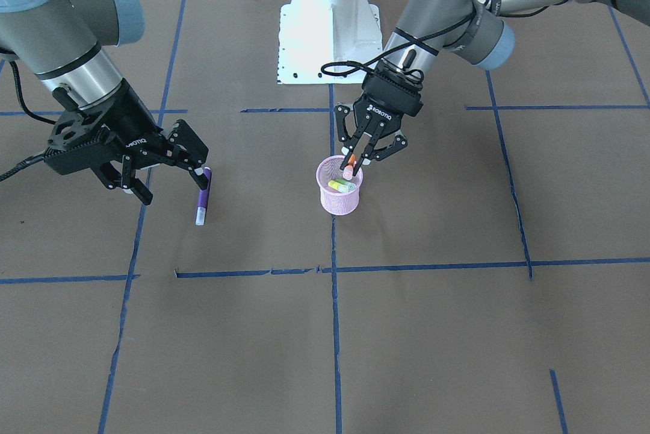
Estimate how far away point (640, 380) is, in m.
0.774
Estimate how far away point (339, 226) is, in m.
0.875
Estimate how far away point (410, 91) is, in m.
0.564
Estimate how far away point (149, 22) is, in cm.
108.6
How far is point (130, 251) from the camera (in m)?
0.838
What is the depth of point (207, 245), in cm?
84.6
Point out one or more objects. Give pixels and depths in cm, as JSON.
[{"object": "yellow highlighter pen", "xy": [343, 188], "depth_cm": 79.2}]
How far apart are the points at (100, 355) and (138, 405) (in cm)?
11.8
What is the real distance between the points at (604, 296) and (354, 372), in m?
0.526
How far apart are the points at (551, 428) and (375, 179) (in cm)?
58.0
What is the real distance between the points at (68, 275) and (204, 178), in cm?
44.3
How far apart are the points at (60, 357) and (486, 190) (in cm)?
89.4
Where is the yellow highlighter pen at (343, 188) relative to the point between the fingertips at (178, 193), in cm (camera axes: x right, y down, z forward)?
23.7, -2.0, 17.5
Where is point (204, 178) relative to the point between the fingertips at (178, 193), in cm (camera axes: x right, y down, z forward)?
4.8, -2.1, -2.5
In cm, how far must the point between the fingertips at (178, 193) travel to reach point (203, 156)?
9.3
